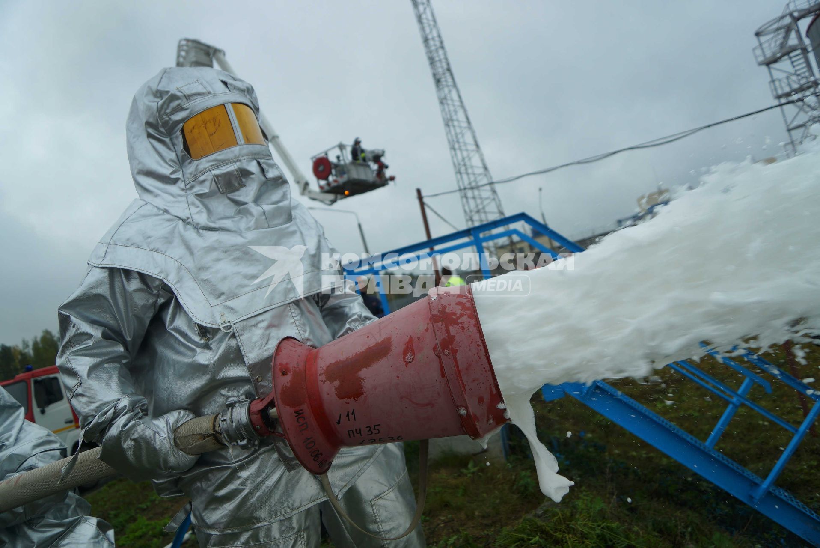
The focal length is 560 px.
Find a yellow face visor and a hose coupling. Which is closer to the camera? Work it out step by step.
Yellow face visor: at (220, 129), depth ≈ 126.3 cm
Hose coupling: at (237, 423), depth ≈ 99.9 cm
Compare the depths: 99.9 < 126.3
Closer to the camera: hose coupling
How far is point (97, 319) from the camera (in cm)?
110.8
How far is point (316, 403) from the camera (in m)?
0.927
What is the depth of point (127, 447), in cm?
101.6
